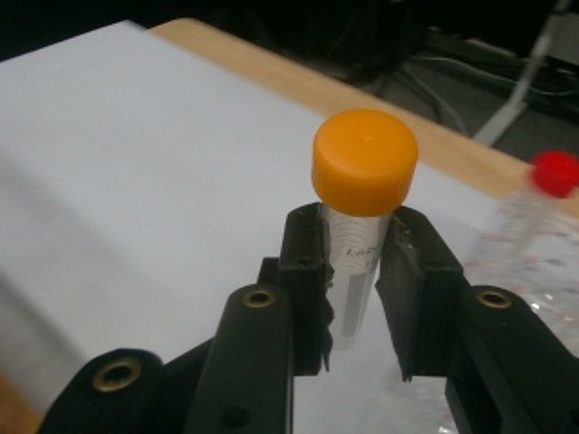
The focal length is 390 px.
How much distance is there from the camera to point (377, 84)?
1.698 metres

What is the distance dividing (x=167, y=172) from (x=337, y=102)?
22.1 cm

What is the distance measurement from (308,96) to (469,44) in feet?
6.167

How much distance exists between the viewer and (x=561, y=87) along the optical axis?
1.643 meters

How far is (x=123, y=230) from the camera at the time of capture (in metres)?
0.301

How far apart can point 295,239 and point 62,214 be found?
0.287 meters

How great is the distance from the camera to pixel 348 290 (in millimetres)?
98

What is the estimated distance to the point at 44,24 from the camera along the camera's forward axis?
924 mm

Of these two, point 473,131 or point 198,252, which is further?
point 473,131

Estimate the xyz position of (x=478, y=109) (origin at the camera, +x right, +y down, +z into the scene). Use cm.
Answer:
(78.2, -44.5, 157.3)

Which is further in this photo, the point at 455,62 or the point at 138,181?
the point at 455,62

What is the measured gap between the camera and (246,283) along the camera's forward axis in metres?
0.271

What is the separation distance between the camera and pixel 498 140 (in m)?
1.422

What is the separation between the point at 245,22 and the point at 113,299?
1462mm

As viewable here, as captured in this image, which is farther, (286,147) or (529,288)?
(286,147)

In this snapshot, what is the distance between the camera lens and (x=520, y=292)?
0.187m

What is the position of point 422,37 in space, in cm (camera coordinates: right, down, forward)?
(65.8, -88.9, 189.5)

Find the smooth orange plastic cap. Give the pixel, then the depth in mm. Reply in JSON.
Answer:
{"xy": [364, 163], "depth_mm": 61}
